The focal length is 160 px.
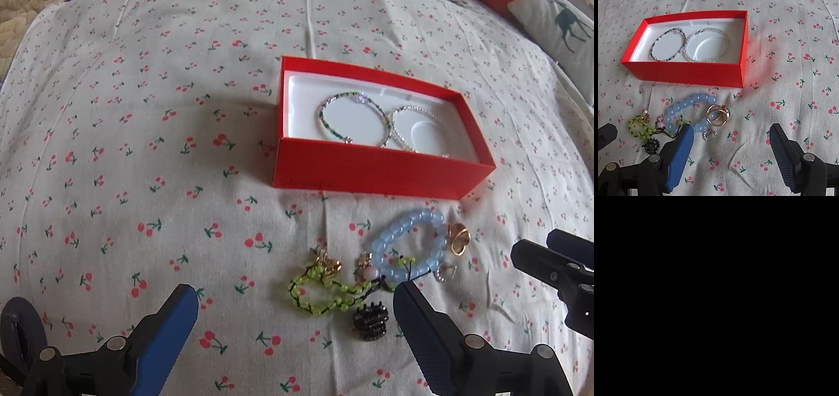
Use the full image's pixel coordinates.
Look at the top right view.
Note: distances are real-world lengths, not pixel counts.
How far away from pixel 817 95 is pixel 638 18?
1.361ft

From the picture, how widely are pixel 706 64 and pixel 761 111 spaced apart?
0.088m

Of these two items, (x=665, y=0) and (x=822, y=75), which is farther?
(x=665, y=0)

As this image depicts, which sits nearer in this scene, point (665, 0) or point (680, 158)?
point (680, 158)

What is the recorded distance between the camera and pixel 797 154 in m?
0.075

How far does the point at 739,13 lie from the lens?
7.78 inches

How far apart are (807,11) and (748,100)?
206mm

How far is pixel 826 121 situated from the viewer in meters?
0.163

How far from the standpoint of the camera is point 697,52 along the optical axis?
209mm

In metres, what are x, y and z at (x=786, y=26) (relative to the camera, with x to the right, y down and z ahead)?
(0.113, -0.120, 0.229)

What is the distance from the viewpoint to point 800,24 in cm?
22.3

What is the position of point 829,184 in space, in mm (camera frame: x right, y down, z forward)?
(56, 48, 58)

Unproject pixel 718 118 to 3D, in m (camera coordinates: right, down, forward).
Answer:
(0.000, 0.027, 0.201)

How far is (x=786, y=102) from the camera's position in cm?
18.5

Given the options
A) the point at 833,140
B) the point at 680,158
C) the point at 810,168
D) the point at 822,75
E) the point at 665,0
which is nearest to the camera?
the point at 810,168

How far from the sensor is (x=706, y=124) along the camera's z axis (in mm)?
204

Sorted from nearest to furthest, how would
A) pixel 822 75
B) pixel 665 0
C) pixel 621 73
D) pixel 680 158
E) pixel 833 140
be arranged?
pixel 680 158 < pixel 833 140 < pixel 822 75 < pixel 621 73 < pixel 665 0

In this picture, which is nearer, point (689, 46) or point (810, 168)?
point (810, 168)

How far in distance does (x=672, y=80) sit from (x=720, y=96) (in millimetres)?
77

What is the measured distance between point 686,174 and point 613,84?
221 millimetres

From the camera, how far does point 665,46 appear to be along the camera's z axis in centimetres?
22.4

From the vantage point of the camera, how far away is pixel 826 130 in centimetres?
16.0

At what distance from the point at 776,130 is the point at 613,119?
0.880ft
